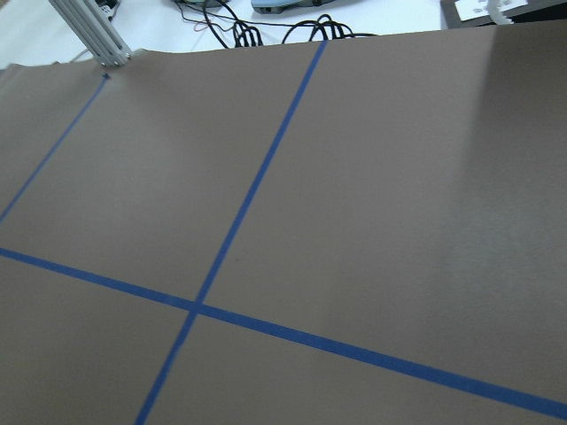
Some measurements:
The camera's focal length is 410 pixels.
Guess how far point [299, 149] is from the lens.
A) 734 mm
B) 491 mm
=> B
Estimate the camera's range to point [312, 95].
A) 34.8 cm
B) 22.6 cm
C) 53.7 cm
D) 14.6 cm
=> C
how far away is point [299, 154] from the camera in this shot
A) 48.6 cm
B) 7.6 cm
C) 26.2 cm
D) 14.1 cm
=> A
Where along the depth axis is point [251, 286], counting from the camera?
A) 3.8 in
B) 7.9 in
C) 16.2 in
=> C
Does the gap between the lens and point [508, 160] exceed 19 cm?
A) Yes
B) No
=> A
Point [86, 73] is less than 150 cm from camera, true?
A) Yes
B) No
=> A
